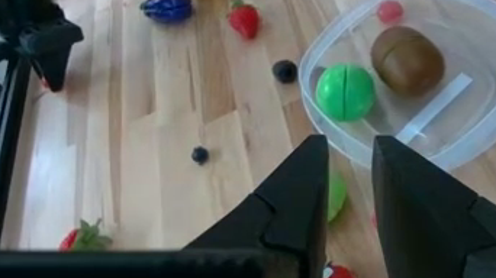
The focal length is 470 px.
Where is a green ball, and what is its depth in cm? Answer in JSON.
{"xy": [345, 89], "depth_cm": 37.5}
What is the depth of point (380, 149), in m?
0.10
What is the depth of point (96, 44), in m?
0.61
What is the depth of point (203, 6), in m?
0.58
